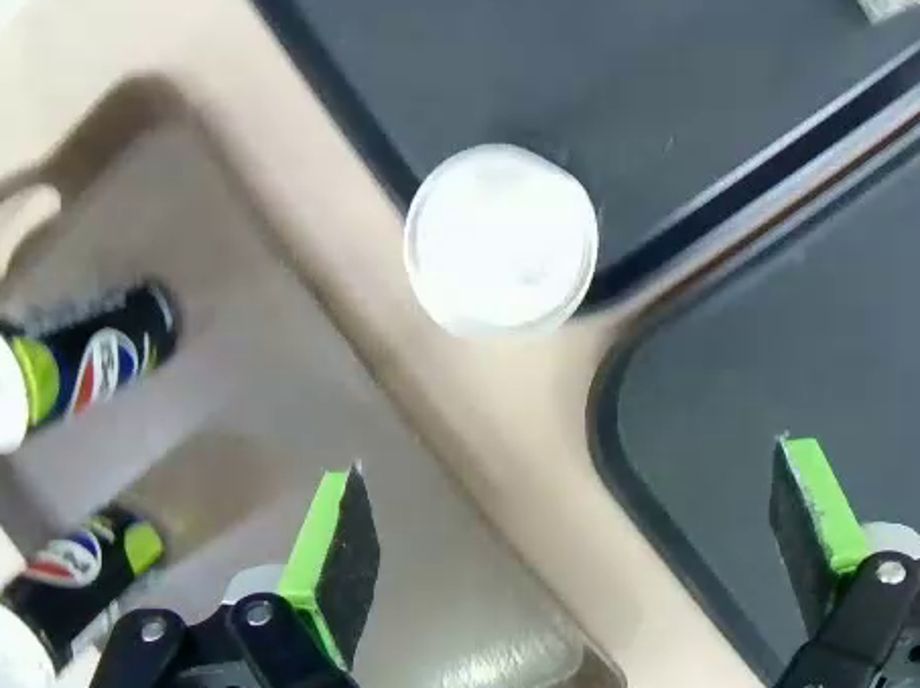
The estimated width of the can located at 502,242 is 0.05 metres.
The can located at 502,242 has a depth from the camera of 0.19 metres.
